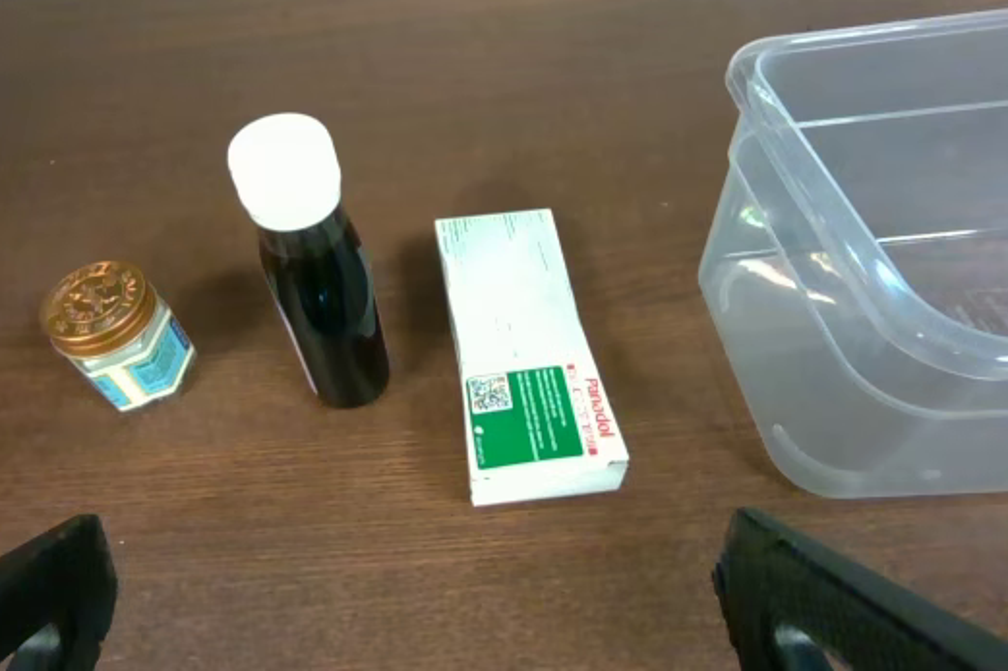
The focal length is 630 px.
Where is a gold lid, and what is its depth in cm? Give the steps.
Position in the image: (117, 333)
Edges: (51, 337), (143, 280)
Span in the image = √((143 - 51)² + (337 - 280)²) = 108 px
Actual span ≈ 3.7 cm
Depth = focal length · actual span / span in the image = 630 · 3.7 / 108 = 21.6 cm
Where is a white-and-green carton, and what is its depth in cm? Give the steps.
Position in the image: (527, 352)
Edges: (458, 364), (589, 346)
Span in the image = √((589 - 458)² + (364 - 346)²) = 132 px
Actual span ≈ 4.6 cm
Depth = focal length · actual span / span in the image = 630 · 4.6 / 132 = 22.0 cm
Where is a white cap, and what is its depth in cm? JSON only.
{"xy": [285, 171], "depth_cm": 17.3}
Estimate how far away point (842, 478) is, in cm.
20.2
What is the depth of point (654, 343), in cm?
25.6
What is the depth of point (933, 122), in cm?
23.9
